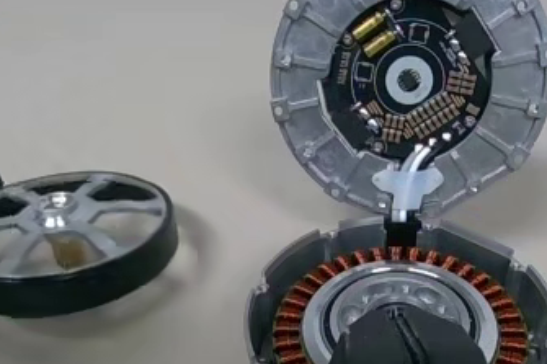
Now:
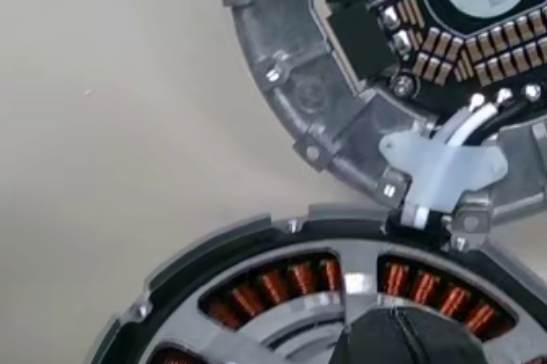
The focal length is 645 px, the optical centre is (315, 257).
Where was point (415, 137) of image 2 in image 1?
[390, 172]
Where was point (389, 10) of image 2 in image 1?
[363, 109]
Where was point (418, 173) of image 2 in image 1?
[396, 191]
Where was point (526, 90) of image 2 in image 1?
[443, 136]
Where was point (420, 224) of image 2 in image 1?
[403, 219]
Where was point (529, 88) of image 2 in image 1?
[444, 135]
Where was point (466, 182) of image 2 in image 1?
[423, 190]
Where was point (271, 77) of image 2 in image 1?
[306, 155]
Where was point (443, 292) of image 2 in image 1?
[424, 254]
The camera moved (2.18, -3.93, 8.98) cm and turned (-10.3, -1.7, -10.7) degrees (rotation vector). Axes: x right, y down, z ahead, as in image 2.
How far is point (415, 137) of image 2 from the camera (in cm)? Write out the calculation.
In image 1: (390, 172)
Lens distortion: small
Without the rotation = (390, 172) rotated by (10.3, 1.7, 10.7) degrees = (439, 68)
Parallax in y = 68 − 137 = -69 px
Pixels from centre = 68 − 257 = -189 px
Depth = (focal length × move down − pixels from centre × move ahead) / parallax = (645 × (-3.93) − (-189) × 8.98) / (-69) = (-2534.85 − (-1697.22)) / (-69) = -837.63 / (-69) = 12.1 cm
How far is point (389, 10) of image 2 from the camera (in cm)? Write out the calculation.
In image 1: (363, 109)
Lens distortion: small
Without the rotation = (363, 109) rotated by (10.3, 1.7, 10.7) degrees = (425, -5)
Parallax in x = 425 − 389 = 36 px
Pixels from centre = 425 − 315 = 110 px
Depth = (focal length × move right − pixels from centre × move ahead) / parallax = (645 × 2.18 − 110 × 8.98) / 36 = (1406.1 − 987.8) / 36 = 418.3 / 36 = 11.6 cm
